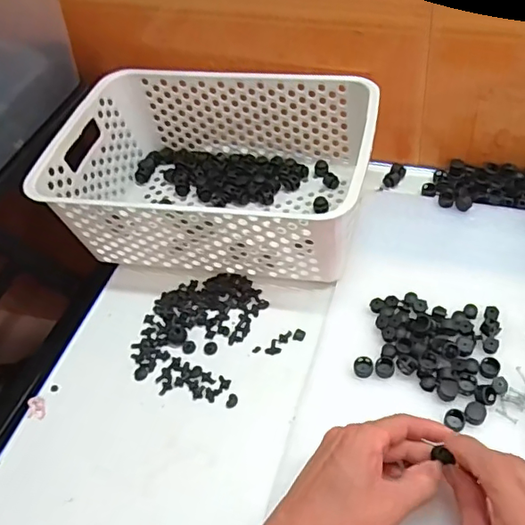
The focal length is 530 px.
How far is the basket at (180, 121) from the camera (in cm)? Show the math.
Edge pixels: (39, 156), (364, 183)
True size ≈ 34.1 cm
Apparent size = sqrt((364 - 39)^2 + (183 - 156)^2) = 326 px
Distance from the camera = focal length * true size / apparent size = 530 * 34.1 / 326 = 55.4 cm
